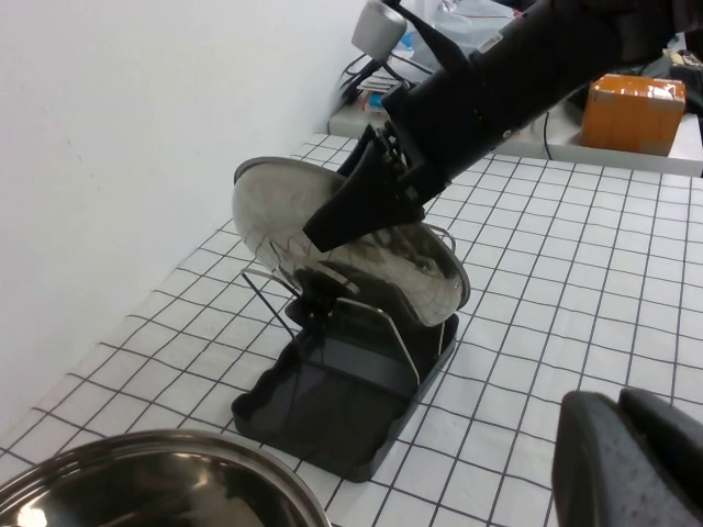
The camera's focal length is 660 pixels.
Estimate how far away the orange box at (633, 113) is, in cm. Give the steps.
Physical span: about 11.1 cm
Endpoints: (629, 151), (638, 76)
Apparent span = sqrt((638 - 629)^2 + (151 - 76)^2) = 76 px
Distance from the camera = focal length * physical span / apparent span = 660 * 11.1 / 76 = 96.4 cm
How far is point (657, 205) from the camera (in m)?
0.902
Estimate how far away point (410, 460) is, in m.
0.569
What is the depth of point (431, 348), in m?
0.661
